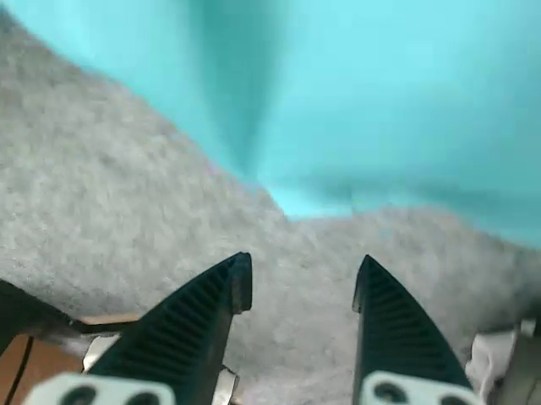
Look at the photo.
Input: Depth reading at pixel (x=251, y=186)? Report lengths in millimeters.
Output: About 166 millimeters.
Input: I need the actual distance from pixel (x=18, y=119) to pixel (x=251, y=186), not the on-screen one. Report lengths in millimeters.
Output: About 101 millimeters.
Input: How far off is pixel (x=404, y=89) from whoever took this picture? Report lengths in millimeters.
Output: About 132 millimeters.
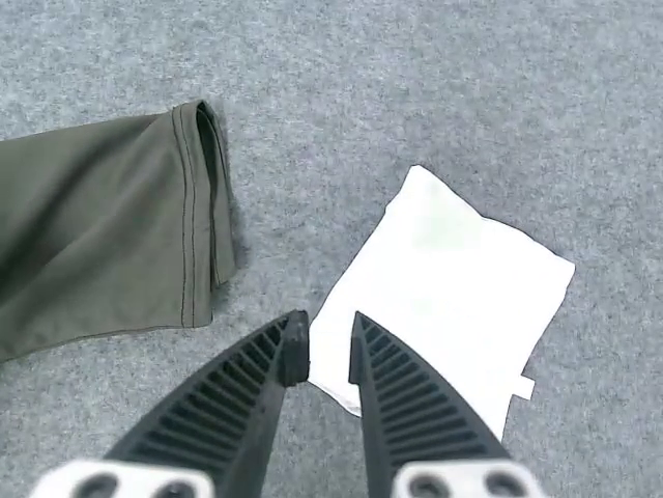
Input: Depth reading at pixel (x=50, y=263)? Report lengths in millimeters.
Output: About 297 millimeters.
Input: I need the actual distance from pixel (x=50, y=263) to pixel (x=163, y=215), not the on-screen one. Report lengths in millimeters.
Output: About 74 millimeters.
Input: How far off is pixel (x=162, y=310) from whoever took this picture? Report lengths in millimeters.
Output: About 305 millimeters.
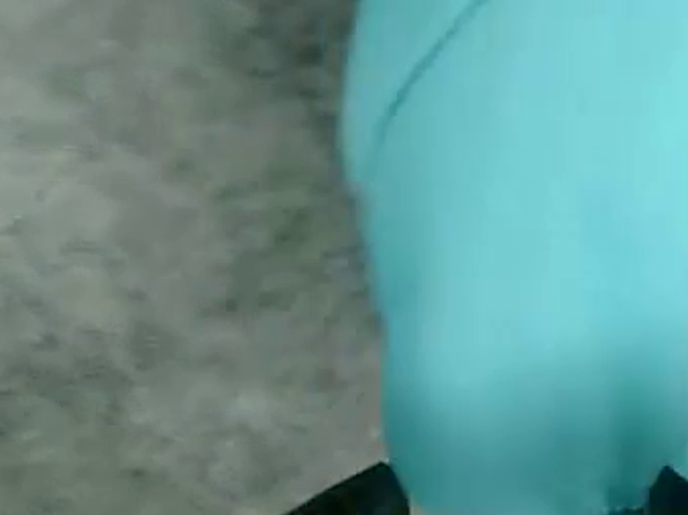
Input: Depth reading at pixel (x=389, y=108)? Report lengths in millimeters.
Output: About 110 millimeters.
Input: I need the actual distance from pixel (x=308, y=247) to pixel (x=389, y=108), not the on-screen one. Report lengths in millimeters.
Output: About 21 millimeters.
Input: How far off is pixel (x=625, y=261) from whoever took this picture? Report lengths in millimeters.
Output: About 113 millimeters.
